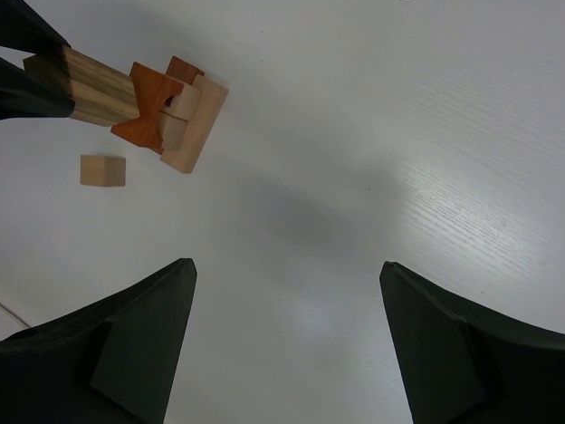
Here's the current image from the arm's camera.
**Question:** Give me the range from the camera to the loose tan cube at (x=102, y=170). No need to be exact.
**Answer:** Around 349 millimeters

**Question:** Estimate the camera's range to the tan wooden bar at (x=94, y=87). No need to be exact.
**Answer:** Around 216 millimeters

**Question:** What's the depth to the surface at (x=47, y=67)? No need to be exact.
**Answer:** Around 202 millimeters

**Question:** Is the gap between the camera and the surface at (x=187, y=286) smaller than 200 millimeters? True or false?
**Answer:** True

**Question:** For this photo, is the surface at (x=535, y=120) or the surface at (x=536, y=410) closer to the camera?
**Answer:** The surface at (x=536, y=410)

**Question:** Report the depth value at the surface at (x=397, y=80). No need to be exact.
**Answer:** Around 300 millimeters

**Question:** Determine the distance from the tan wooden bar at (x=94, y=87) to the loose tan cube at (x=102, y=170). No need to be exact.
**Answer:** Around 151 millimeters

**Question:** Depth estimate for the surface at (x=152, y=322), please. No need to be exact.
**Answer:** Around 104 millimeters

